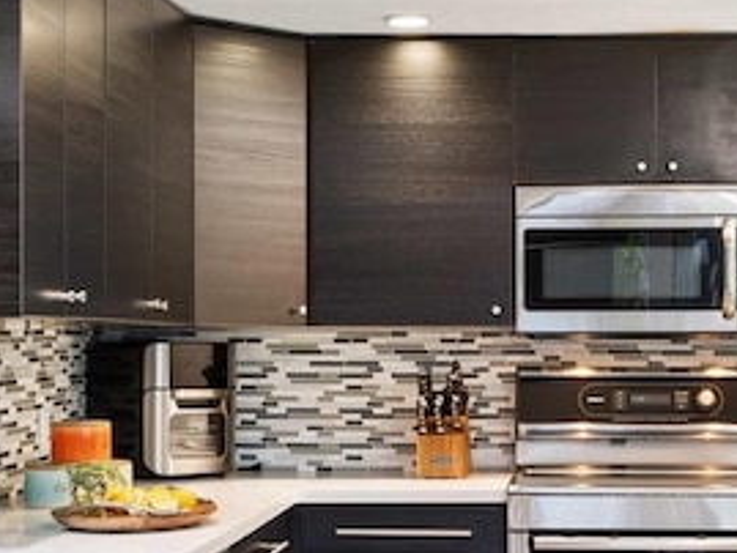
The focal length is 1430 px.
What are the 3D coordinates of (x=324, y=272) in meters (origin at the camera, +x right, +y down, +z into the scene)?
(-0.12, -0.01, 4.06)

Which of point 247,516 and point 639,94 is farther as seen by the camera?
point 639,94

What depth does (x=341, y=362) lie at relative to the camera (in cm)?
437

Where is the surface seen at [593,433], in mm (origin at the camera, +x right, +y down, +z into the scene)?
(646, 453, 4055)

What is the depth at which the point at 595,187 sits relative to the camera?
396 centimetres

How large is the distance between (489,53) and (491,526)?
4.33ft

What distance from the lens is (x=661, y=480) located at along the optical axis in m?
3.91

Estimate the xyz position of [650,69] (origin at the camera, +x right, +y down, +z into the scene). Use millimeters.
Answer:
(782, -573, 3945)

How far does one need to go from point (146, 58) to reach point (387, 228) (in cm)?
88

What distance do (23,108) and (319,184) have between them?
146 cm

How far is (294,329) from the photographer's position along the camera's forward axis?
428 centimetres

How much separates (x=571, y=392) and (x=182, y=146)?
4.22 ft

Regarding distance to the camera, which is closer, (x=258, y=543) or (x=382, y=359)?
(x=258, y=543)

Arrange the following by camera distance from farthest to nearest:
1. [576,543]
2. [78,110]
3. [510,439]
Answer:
[510,439]
[576,543]
[78,110]

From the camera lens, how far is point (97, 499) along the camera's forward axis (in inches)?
125

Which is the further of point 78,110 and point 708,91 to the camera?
point 708,91

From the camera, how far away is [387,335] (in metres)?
4.35

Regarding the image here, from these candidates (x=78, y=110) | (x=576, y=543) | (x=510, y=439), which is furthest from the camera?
(x=510, y=439)

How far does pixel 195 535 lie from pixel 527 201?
1512mm

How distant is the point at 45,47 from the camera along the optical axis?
280 cm

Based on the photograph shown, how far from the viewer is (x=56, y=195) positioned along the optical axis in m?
2.85

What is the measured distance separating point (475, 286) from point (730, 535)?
1.00 metres

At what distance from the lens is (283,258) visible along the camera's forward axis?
402cm
